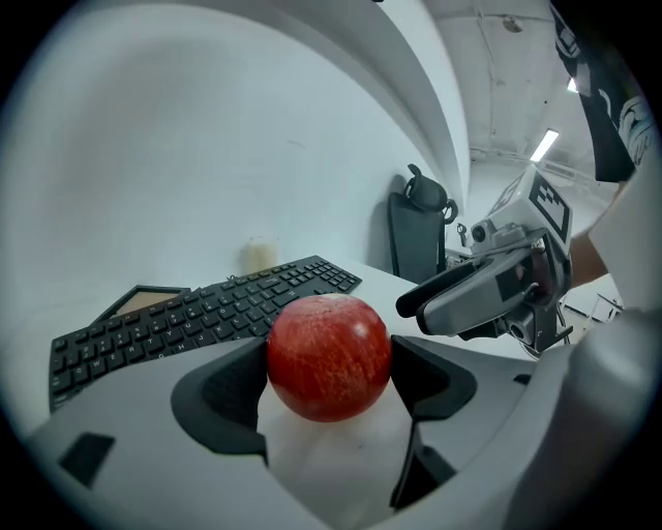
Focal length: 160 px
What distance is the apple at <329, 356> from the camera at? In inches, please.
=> 2.7 in
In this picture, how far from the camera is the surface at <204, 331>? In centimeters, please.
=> 11.5 cm
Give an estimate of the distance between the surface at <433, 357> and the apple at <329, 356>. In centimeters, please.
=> 5.2 cm
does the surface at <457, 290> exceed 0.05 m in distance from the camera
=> yep
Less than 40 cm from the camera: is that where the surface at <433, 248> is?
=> nope
